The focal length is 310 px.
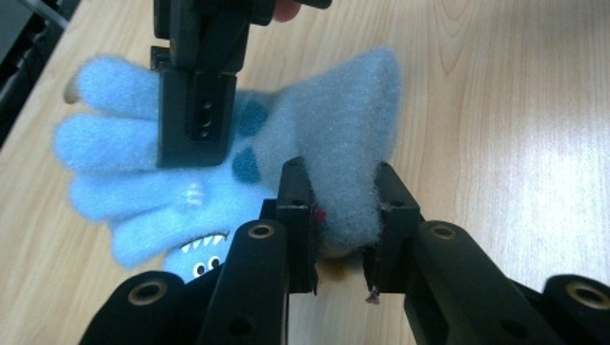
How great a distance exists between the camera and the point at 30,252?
28.9 cm

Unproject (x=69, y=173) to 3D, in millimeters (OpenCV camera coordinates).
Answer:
(-235, 0, 310)

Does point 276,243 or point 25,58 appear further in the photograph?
point 25,58

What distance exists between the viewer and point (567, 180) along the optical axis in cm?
16.8

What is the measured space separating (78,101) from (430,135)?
0.37 m

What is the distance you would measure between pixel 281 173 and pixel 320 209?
0.62 inches

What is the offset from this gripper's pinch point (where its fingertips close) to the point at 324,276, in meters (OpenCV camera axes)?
(0.002, 0.057, 0.079)

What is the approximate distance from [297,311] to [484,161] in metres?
0.14

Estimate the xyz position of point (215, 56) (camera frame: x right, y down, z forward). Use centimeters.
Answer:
(-2.7, -3.6, 9.5)

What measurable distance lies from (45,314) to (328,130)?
1.003 ft

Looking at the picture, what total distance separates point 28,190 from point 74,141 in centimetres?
30.6

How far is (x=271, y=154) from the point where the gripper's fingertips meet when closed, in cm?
2.7

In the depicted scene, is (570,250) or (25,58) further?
(25,58)

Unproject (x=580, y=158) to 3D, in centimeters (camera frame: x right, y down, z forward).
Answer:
(15.0, -0.8, 16.9)

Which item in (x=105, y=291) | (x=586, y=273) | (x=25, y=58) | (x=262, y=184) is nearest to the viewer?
(x=262, y=184)

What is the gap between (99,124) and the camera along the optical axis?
10.8 cm

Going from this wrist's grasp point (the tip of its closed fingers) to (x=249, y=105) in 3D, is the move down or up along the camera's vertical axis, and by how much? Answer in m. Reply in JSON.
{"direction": "up", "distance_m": 0.033}

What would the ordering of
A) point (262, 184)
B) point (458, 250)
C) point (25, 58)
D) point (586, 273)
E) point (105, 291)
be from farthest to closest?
point (25, 58)
point (105, 291)
point (586, 273)
point (262, 184)
point (458, 250)

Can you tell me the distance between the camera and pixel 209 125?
10.1cm

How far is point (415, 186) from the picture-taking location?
7.62 inches

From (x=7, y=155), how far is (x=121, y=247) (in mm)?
354

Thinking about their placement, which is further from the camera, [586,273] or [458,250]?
[586,273]

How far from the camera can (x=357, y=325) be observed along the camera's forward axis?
0.18 metres

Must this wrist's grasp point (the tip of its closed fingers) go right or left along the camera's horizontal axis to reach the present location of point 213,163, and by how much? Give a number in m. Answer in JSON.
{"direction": "left", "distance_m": 0.042}

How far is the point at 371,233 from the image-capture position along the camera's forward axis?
78 millimetres

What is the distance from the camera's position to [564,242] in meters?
0.16

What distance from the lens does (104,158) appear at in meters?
0.11
